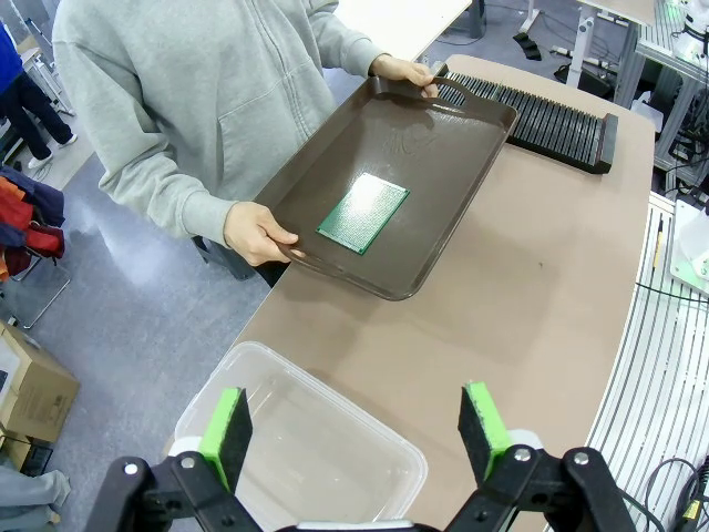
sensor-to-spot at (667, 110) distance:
5.1 ft
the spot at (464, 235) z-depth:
2.3 ft
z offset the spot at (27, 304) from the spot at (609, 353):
4.5 ft
